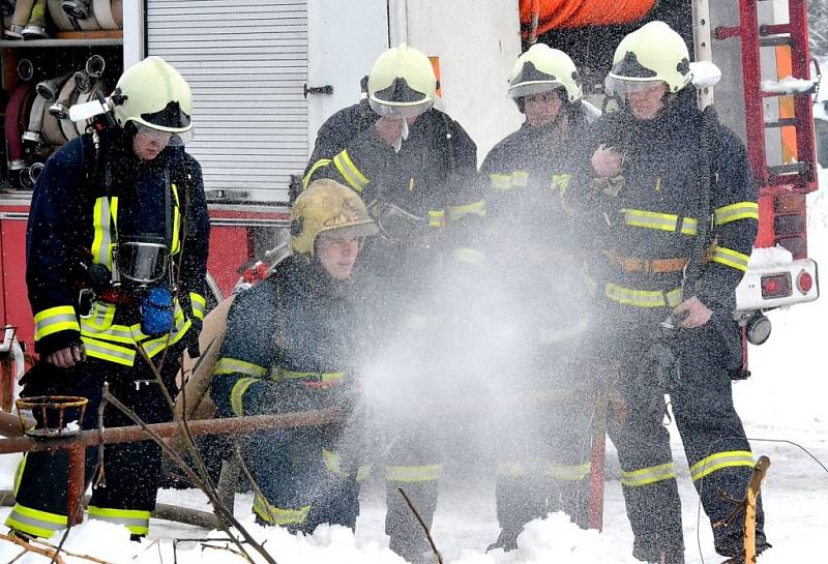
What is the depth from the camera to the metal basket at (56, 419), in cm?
507.4
